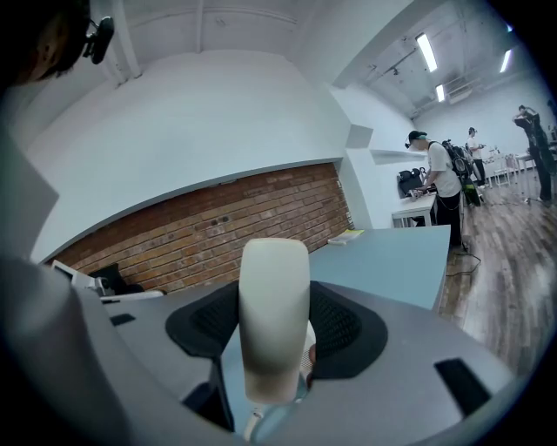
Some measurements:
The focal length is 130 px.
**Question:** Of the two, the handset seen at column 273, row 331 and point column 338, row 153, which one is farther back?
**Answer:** Point column 338, row 153

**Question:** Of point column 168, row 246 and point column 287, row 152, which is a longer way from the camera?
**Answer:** Point column 287, row 152

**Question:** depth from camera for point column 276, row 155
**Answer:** Around 82.0 centimeters

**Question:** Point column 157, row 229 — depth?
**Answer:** Around 65.7 centimeters

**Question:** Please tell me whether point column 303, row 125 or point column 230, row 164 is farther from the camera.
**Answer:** Point column 303, row 125

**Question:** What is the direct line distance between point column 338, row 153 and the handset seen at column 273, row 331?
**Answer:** Around 126.6 centimeters

